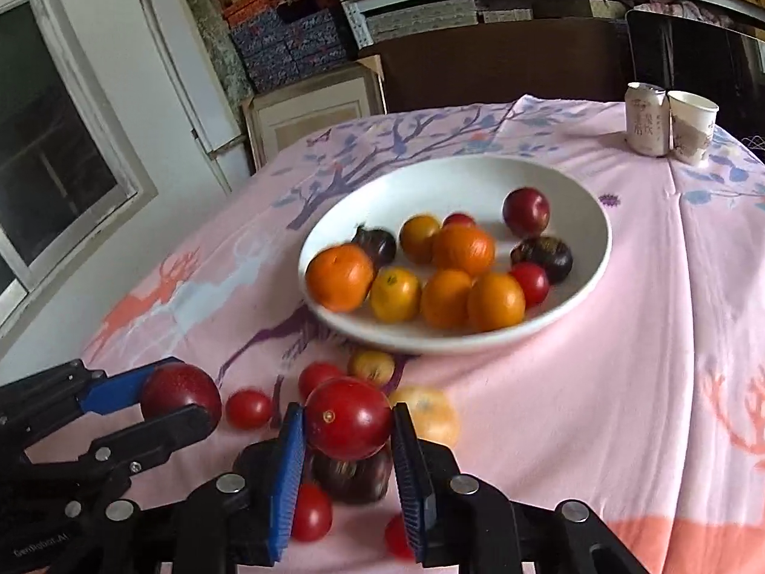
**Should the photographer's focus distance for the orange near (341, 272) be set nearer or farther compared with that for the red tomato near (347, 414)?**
farther

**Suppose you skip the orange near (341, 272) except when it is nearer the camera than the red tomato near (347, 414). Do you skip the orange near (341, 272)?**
yes

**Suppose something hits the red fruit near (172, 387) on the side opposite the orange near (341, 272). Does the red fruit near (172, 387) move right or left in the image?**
right

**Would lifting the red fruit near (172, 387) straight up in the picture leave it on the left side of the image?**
yes

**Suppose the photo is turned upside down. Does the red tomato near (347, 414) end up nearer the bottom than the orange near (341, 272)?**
no

